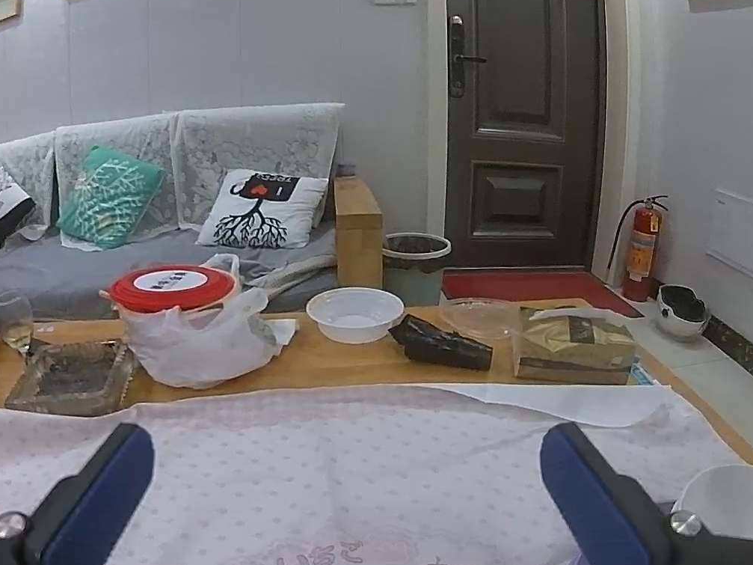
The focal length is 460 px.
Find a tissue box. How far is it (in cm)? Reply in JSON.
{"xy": [575, 348], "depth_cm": 51.5}
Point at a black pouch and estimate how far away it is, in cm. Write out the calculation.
Position in the image: (448, 344)
Edges: (391, 329), (489, 369)
Span in pixels = √((489 − 391)² + (369 − 329)²) = 106 px
Actual span ≈ 14.7 cm
Distance from the camera = focal length × actual span / span in pixels = 460 × 14.7 / 106 = 63.8 cm
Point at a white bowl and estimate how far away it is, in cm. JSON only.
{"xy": [354, 314], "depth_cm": 72.9}
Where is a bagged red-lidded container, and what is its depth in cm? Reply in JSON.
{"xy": [175, 292], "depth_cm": 53.9}
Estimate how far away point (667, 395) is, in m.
0.461
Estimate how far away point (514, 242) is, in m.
2.205
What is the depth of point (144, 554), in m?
0.306
